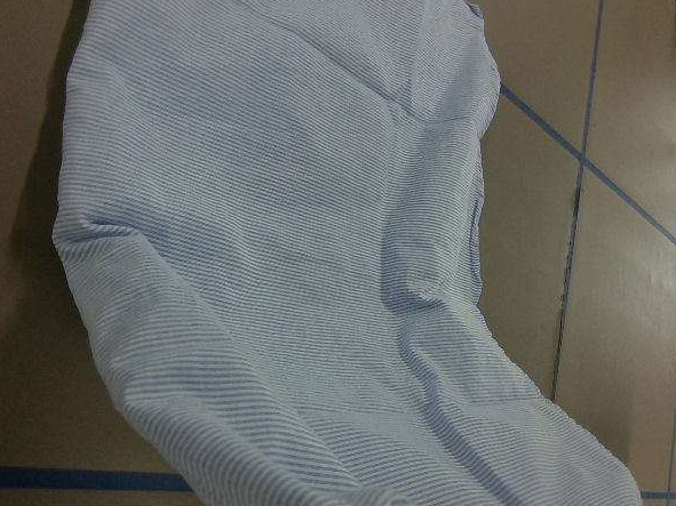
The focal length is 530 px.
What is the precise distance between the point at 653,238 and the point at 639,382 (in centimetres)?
21.9

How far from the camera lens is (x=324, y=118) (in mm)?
382

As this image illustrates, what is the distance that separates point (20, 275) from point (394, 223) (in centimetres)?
26.5

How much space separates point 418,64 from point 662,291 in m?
0.625

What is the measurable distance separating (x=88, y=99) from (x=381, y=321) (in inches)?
9.60

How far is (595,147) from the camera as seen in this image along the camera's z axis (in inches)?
26.83

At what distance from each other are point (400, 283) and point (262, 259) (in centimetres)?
12.3

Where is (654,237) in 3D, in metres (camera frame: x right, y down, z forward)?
(0.485, -0.025, 0.809)

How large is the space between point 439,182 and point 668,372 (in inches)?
24.61

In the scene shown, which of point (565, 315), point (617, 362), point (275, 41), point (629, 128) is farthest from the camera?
point (629, 128)

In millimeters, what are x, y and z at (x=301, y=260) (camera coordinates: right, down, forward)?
(-25, 6, 366)

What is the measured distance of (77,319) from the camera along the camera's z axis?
279 mm

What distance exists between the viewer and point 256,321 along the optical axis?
33.7 centimetres

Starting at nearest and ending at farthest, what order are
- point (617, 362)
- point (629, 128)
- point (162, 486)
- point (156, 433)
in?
point (156, 433), point (162, 486), point (617, 362), point (629, 128)

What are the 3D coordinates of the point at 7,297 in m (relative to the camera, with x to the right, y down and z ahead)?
(-0.160, 0.022, 0.259)

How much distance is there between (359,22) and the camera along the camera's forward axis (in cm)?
40.5

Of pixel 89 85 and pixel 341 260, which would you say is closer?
pixel 89 85

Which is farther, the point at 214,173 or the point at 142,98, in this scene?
the point at 214,173

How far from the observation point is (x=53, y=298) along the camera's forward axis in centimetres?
27.2

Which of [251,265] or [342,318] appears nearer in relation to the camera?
[251,265]

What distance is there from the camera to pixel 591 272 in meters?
0.669

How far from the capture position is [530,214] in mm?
574

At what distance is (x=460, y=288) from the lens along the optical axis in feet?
1.551
